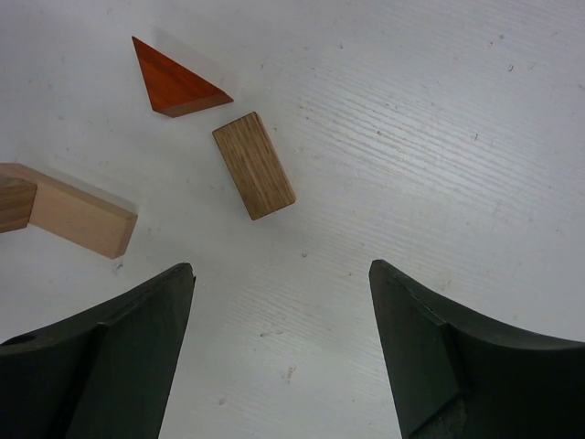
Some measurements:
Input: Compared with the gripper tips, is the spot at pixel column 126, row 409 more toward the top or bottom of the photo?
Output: The spot at pixel column 126, row 409 is closer to the bottom edge than the gripper tips.
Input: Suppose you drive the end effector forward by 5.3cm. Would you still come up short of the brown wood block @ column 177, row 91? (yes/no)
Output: yes
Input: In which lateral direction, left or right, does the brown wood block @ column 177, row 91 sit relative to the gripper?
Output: To reach the brown wood block @ column 177, row 91, the hand has to go left.
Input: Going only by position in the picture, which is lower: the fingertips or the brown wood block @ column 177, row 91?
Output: The fingertips are lower in the picture.
